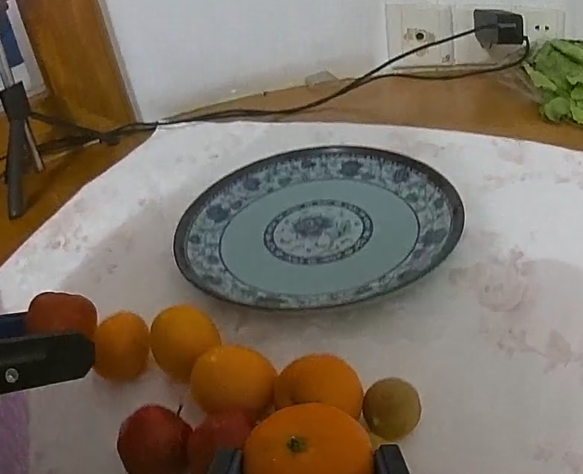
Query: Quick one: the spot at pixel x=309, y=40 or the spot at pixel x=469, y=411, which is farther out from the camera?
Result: the spot at pixel x=309, y=40
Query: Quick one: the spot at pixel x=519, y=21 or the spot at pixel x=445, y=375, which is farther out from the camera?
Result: the spot at pixel x=519, y=21
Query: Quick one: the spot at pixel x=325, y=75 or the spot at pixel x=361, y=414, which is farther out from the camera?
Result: the spot at pixel x=325, y=75
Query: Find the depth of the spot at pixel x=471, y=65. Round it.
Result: 57 cm
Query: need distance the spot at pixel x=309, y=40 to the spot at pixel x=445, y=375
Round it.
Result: 48 cm
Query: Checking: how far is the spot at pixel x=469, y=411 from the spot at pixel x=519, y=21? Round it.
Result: 50 cm
